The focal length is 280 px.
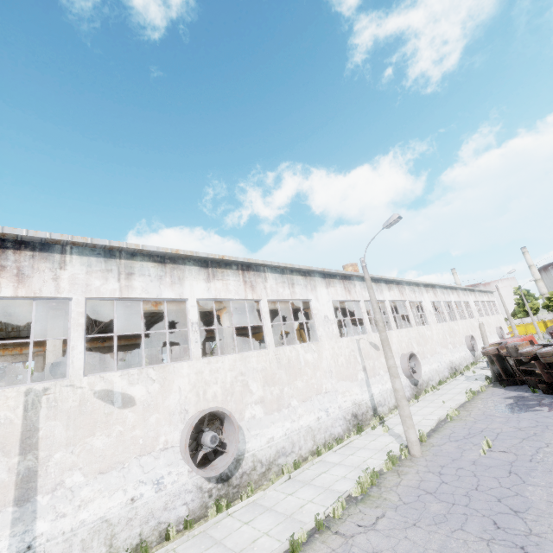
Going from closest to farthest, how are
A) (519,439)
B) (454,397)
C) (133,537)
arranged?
1. (133,537)
2. (519,439)
3. (454,397)

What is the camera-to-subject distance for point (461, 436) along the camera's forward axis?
502 inches

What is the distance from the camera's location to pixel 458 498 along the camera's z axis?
828 centimetres

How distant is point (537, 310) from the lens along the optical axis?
220 ft

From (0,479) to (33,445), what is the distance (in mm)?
850

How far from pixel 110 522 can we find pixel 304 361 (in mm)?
9979

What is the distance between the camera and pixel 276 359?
1406 cm

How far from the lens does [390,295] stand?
24828 mm

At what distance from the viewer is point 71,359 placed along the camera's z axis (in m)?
8.75

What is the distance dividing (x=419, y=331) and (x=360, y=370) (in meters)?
11.4

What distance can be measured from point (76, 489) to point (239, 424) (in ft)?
18.5

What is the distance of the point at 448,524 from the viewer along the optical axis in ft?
23.7

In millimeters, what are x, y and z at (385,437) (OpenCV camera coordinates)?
(5701, 8405, 14422)

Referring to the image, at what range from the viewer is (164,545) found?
8.58m

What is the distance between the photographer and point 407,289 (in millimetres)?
27781

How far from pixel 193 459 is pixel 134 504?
2.08m

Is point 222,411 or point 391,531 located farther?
point 222,411

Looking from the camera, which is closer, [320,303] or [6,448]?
[6,448]

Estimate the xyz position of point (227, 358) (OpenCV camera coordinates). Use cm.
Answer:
(-218, 364, 1233)

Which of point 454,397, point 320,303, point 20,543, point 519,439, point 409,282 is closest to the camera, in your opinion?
point 20,543

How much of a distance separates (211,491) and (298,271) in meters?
11.6

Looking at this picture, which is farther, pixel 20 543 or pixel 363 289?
pixel 363 289

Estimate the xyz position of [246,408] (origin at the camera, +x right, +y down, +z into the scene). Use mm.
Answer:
(-1309, 5786, 12141)
